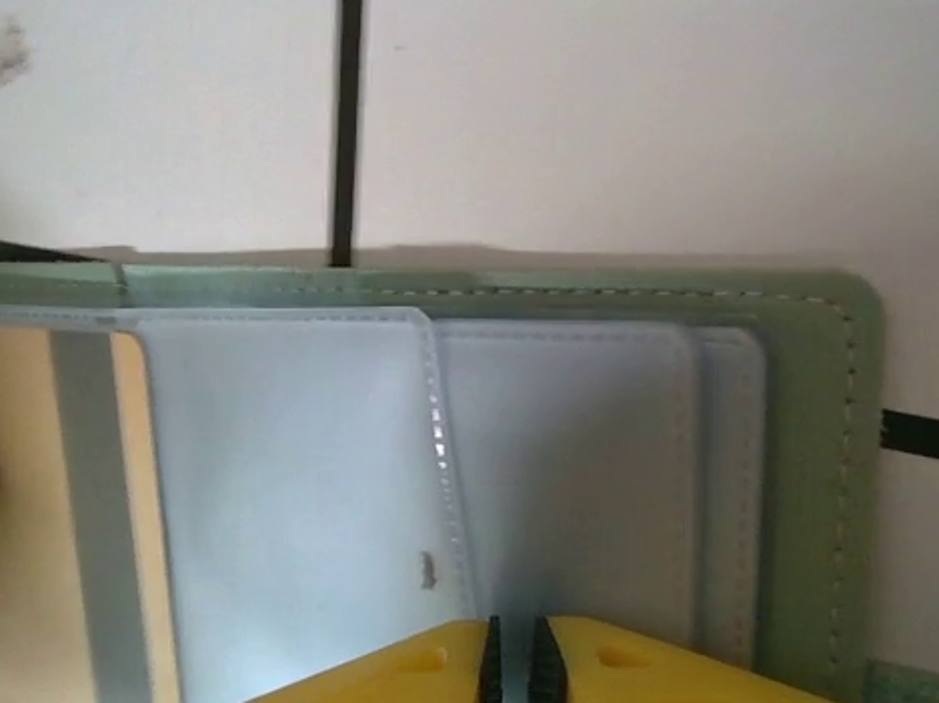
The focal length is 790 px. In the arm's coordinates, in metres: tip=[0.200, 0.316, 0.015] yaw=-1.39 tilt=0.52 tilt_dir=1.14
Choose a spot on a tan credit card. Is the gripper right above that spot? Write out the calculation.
Tan credit card: pixel (7, 479)
Where the gripper would land: (530, 652)
Offset right in the image ≈ -0.095 m
Offset up in the image ≈ 0.011 m
Image right, in the arm's axes = (cos(yaw), sin(yaw)) = (cos(-1.39), sin(-1.39)) = (0.180, -0.984)
Image up, in the arm's axes = (-sin(yaw), cos(yaw)) = (0.984, 0.180)
Move = offset right × image right + offset up × image up = -0.095 × (0.180, -0.984) + 0.011 × (0.984, 0.180) = (-0.006, 0.095) m
Goal = tip + move = (0.200, 0.316) + (-0.006, 0.095) = (0.194, 0.411) m
Length of the move = √((-0.006)² + 0.095²) = 0.095 m
Lined up (within 0.02 m)? 0.095 ≥ 0.02, so no
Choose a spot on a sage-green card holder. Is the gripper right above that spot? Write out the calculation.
Sage-green card holder: pixel (799, 461)
Where the gripper would land: (530, 652)
Offset right in the image ≈ 0.029 m
Offset up in the image ≈ 0.025 m
Image right, in the arm's axes = (cos(yaw), sin(yaw)) = (cos(-1.39), sin(-1.39)) = (0.180, -0.984)
Image up, in the arm's axes = (-sin(yaw), cos(yaw)) = (0.984, 0.180)
Move = offset right × image right + offset up × image up = 0.029 × (0.180, -0.984) + 0.025 × (0.984, 0.180) = (0.030, -0.024) m
Goal = tip + move = (0.200, 0.316) + (0.030, -0.024) = (0.230, 0.292) m
Length of the move = √(0.030² + (-0.024)²) = 0.038 m
Lined up (within 0.02 m)? 0.038 ≥ 0.02, so no
